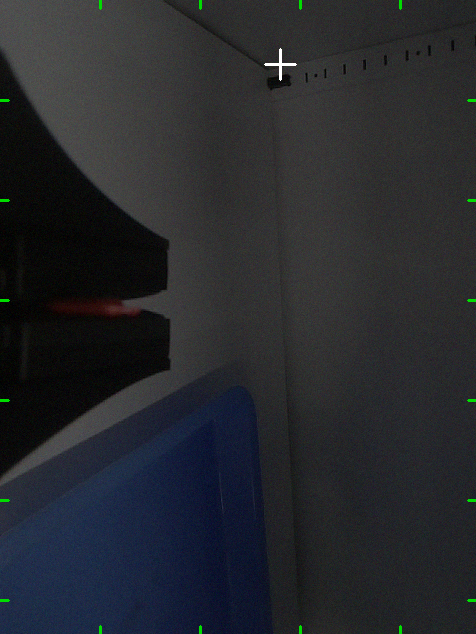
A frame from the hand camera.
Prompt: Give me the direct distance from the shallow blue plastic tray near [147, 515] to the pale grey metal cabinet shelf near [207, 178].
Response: Approximately 26.3 cm.

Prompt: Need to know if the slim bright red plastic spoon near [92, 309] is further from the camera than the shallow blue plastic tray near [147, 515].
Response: nope

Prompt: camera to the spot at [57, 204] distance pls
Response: The spot at [57, 204] sits about 7.3 cm away.

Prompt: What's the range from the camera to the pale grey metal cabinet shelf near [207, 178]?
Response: Somewhere near 41.2 cm.

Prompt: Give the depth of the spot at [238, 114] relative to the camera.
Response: Looks like 45.7 cm.

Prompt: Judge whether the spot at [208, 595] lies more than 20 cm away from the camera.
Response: yep

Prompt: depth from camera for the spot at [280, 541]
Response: The camera is 54.6 cm from the spot at [280, 541].

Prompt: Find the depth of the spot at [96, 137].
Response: 30.1 cm.

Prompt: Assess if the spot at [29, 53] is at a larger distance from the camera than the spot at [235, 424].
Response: nope

